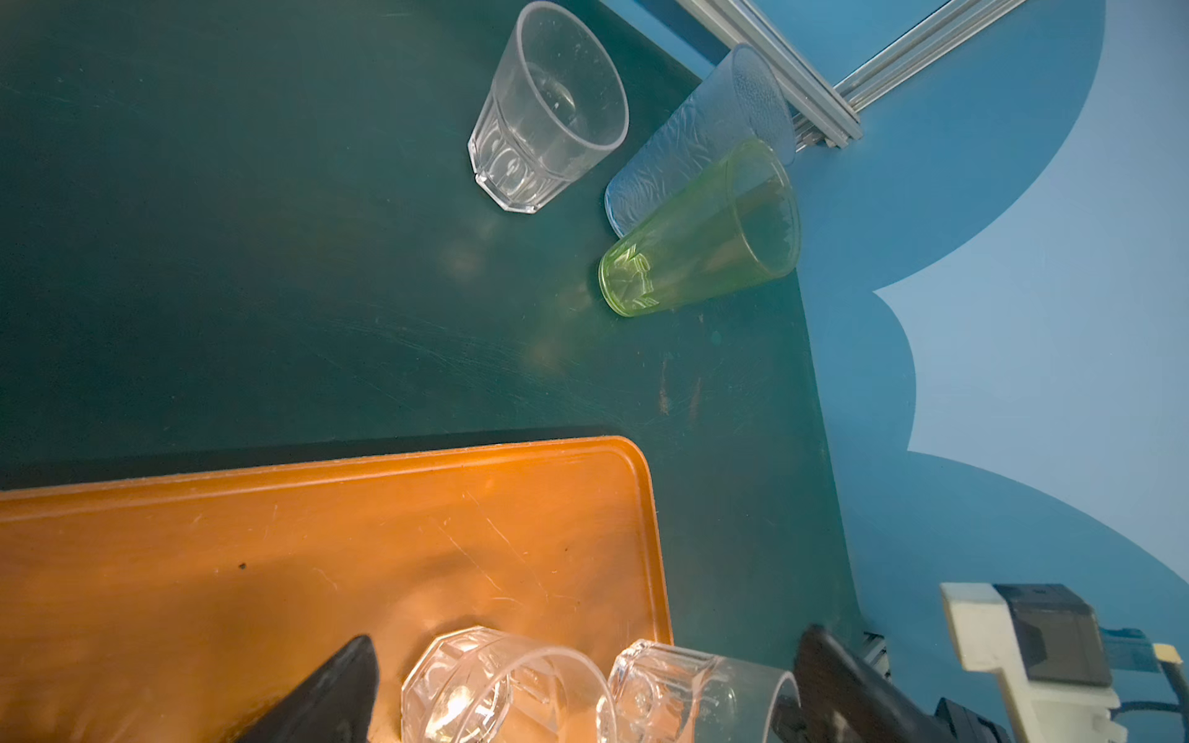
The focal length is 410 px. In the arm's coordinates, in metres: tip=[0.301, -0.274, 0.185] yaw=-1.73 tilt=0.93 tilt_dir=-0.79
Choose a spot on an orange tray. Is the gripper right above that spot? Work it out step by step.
Orange tray: pixel (183, 589)
Where the gripper would land: (386, 578)
Error right in the picture: about -0.080 m
Error up in the picture: about 0.002 m
Picture right, in the arm's axes = (cos(yaw), sin(yaw)) = (cos(-1.73), sin(-1.73)) = (-0.159, -0.987)
Picture up, in the arm's axes = (-sin(yaw), cos(yaw)) = (0.987, -0.159)
Move = error right * picture right + error up * picture up = -0.080 * (-0.159, -0.987) + 0.002 * (0.987, -0.159) = (0.015, 0.079) m
New position = tip + move = (0.301, -0.274) + (0.015, 0.079) = (0.316, -0.195) m
Distance to move = sqrt(0.015^2 + 0.079^2) = 0.080 m
Lined up (within 0.02 m)? 0.080 >= 0.02, so no
